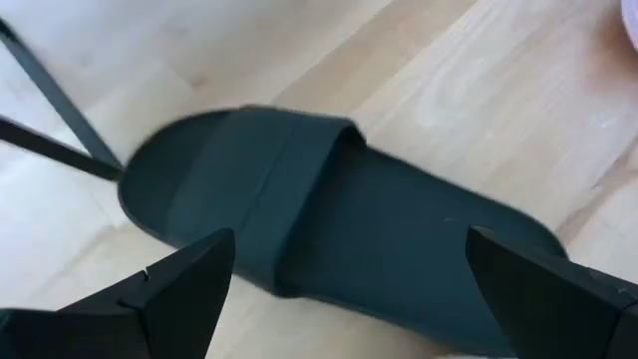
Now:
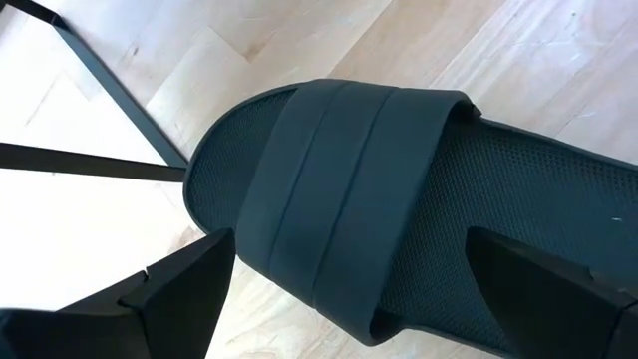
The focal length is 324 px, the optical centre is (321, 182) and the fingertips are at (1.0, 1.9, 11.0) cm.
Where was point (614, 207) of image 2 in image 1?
[447, 212]
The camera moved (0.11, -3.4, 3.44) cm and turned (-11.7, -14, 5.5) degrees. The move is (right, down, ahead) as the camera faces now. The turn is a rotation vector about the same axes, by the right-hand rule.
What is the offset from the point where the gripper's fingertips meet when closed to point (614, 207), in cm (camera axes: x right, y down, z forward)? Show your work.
Match in image 1: (447, 212)
Lens distortion: small
With the camera's turn undone = (447, 212) rotated by (11.7, 14, -5.5) degrees = (551, 127)
Shift in y = 127 - 207 = -80 px
Pixels from centre = 127 - 182 = -55 px
Depth = (focal length × move down - pixels from centre × move ahead) / shift = (324 × (-3.4) - (-55) × 3.44) / (-80) = (-1101.6 - (-189.2)) / (-80) = -912.4 / (-80) = 11.4 cm
Right of the camera ≈ 10.5 cm
Down from the camera ≈ 0.9 cm
Offset = (right, down, depth) - fingertips = (10.5, 0.9, 11.4) - (1.0, 1.9, 11.0) = (9.5, -1.0, 0.4) cm
Between the fingers? no
